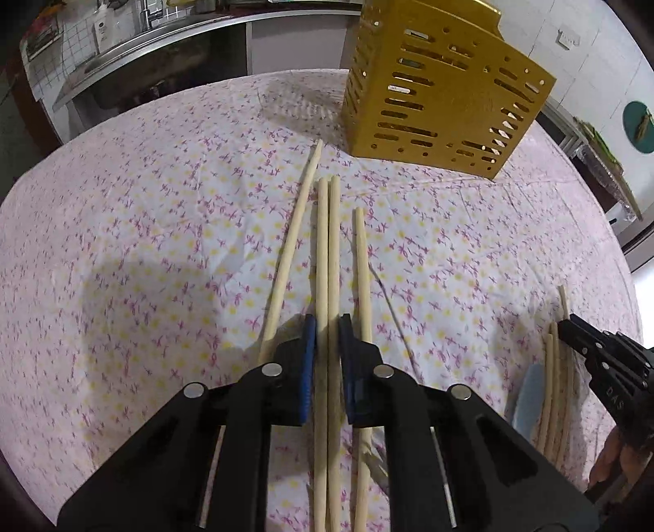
Are the camera and pixel x=519, y=237 less than 10 centimetres apart? Return a boolean. -> False
what is distance of pixel x=256, y=316 to the camera
No need to be exact. -> Its depth is about 12 centimetres.
Work out how far pixel x=310, y=266 is from the camera's viewpoint. No need to be exact. -> That's 14 centimetres.
Please identify which of pixel x=453, y=331 and pixel x=469, y=417 is nearest the camera. -> Pixel x=469, y=417 is closer to the camera.
Tell me the distance from the camera to pixel x=281, y=234. No need to be exact. -> About 14 centimetres from the camera.
I need to know if pixel x=153, y=397 is closer than 6.1 centimetres to the camera. Return a boolean. -> False
Report the point-to-point distance between pixel x=310, y=266 and pixel x=469, y=417. No need to be exact. -> Close to 11 centimetres.
